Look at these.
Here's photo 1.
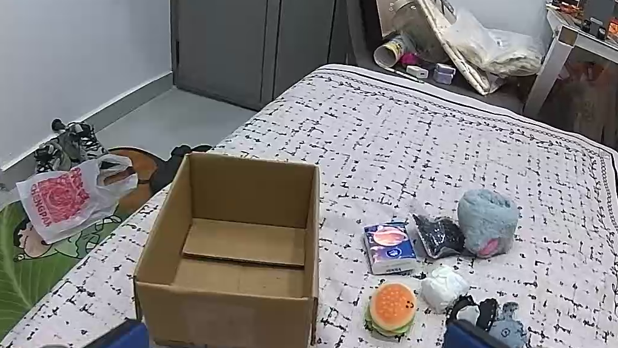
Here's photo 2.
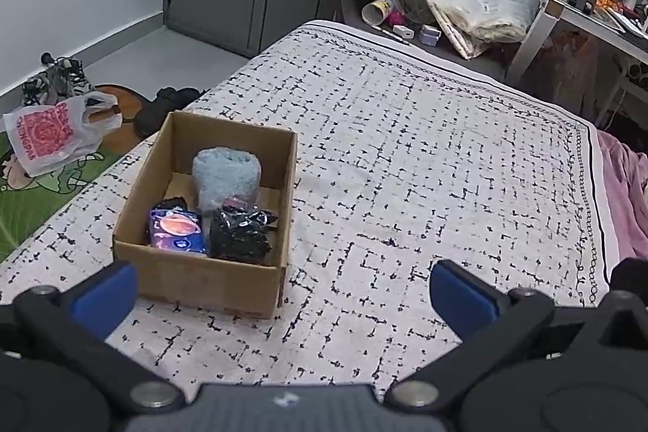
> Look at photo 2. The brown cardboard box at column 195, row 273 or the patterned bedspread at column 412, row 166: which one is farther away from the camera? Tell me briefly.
The patterned bedspread.
